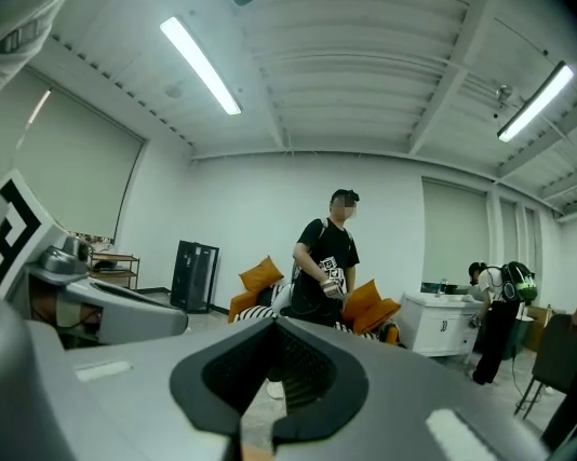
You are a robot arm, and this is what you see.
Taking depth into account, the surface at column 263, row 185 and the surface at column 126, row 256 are 227 cm apart.
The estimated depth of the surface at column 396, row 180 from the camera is 208 cm.
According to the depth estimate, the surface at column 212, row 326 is 175 cm from the camera.
